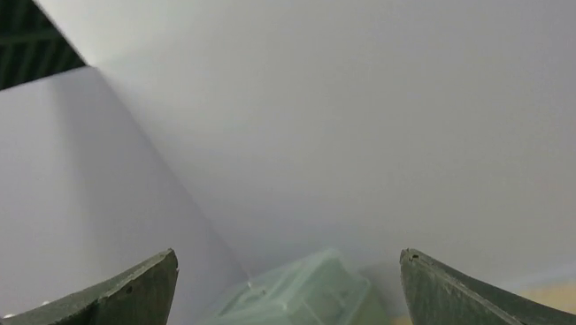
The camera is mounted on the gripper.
- Of point (310, 160) and point (452, 100), which is a longer way from the camera?
- Point (310, 160) is the more distant one.
- Determine the distance from point (483, 103) to point (310, 160).
- About 34.1 centimetres, straight-line.
- please estimate depth for point (159, 18)
- It's roughly 85.5 centimetres from the lens.
- Along the viewing direction, how far away is point (410, 25)?
- The camera is 58.9 centimetres from point (410, 25).
